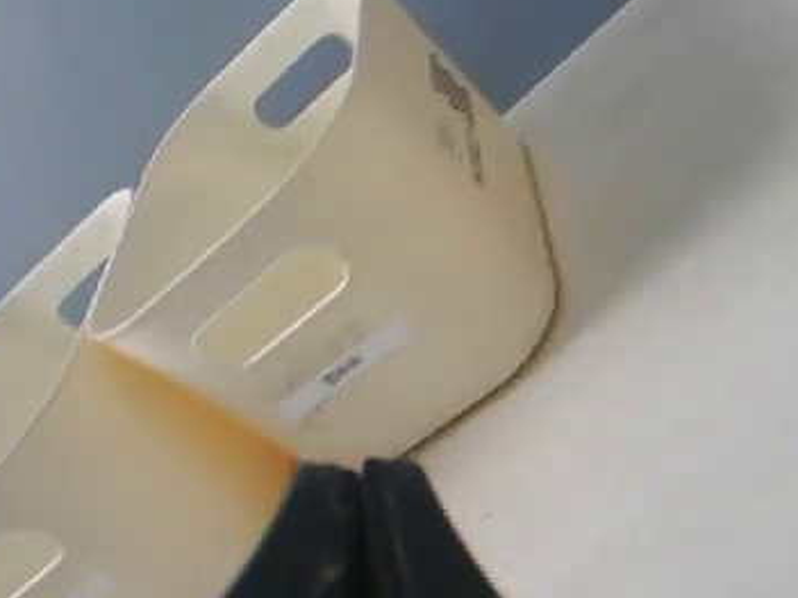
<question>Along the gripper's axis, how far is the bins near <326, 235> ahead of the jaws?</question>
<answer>Roughly 31.4 cm.</answer>
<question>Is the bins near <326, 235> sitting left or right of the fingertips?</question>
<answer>Left.</answer>
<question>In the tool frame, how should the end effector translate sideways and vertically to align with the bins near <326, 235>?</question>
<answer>Left by 1.2 cm / down by 7.9 cm.</answer>
